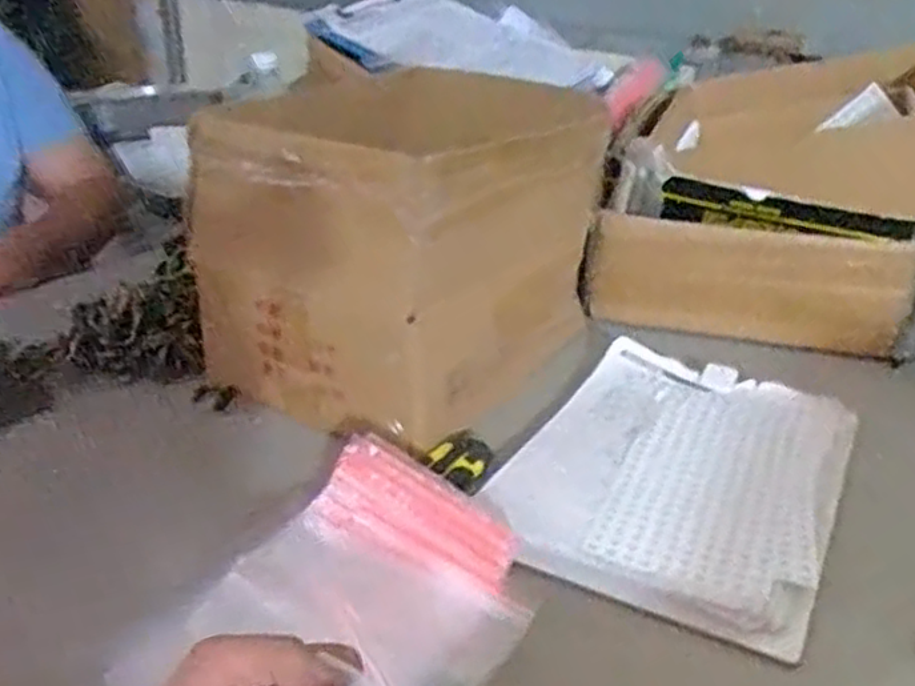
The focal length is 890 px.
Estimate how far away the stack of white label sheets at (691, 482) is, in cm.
70.0
